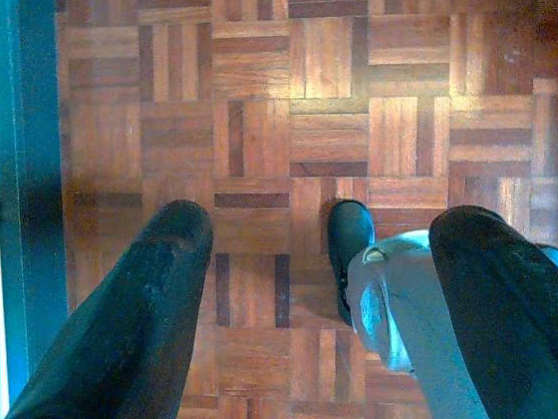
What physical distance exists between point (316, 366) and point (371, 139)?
38.8cm

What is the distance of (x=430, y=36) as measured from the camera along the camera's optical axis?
60.6 centimetres

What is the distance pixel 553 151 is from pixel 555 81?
10.6cm

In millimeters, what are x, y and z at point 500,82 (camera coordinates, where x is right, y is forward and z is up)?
(342, 599, 196)

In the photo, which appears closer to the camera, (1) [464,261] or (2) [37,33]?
(1) [464,261]

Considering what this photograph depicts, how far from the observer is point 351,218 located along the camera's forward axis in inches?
24.61

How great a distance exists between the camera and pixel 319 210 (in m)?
0.652

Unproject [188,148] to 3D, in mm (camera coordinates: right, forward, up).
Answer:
(-149, 667, 102)

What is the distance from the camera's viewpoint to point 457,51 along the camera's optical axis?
603 millimetres

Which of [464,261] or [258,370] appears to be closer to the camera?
[464,261]

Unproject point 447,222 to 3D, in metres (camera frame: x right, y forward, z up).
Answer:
(0.041, 0.096, -0.003)

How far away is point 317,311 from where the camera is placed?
666 millimetres

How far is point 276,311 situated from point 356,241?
0.610 ft

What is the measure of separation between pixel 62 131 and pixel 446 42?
0.648 metres

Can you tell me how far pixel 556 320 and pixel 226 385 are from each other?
2.364 feet

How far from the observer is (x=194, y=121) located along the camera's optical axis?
0.662m

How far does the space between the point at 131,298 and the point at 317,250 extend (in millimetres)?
602

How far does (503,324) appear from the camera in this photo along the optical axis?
71mm

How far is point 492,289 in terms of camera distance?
0.074 metres

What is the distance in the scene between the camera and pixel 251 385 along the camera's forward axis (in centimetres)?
69.9
